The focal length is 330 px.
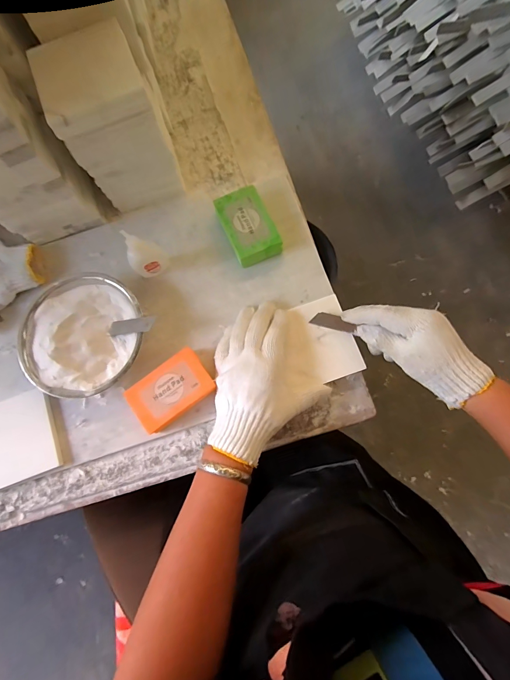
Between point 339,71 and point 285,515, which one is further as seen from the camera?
point 339,71

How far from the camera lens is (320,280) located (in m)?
0.435

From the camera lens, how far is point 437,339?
0.334 m

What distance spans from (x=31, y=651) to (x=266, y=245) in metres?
1.608

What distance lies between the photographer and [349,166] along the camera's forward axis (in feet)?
4.678

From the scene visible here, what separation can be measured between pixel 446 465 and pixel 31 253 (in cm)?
132.7

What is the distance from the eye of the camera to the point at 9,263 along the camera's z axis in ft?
1.442

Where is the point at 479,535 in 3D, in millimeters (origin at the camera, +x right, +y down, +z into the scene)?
(767, 668, 1124)

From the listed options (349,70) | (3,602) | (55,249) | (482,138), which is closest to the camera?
(55,249)

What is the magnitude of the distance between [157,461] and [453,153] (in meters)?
1.380

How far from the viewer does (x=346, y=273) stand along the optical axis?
1.345 metres

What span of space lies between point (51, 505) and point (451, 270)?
145.1 centimetres

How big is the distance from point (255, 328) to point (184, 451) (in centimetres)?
17.6

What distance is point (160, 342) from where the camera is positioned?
1.391ft

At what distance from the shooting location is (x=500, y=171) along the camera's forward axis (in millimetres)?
1206

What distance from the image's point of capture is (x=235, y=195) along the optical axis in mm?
435

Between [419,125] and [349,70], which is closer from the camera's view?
[419,125]

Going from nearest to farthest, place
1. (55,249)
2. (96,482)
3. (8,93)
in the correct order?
(8,93), (96,482), (55,249)

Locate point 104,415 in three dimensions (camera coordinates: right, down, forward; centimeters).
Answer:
(-18.9, 9.5, 41.1)

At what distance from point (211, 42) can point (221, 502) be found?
2.279 feet

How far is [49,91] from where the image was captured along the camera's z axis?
0.327 meters

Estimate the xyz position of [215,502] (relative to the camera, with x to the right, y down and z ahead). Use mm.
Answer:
(-39, 157, 318)

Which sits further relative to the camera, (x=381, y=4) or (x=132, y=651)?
(x=381, y=4)
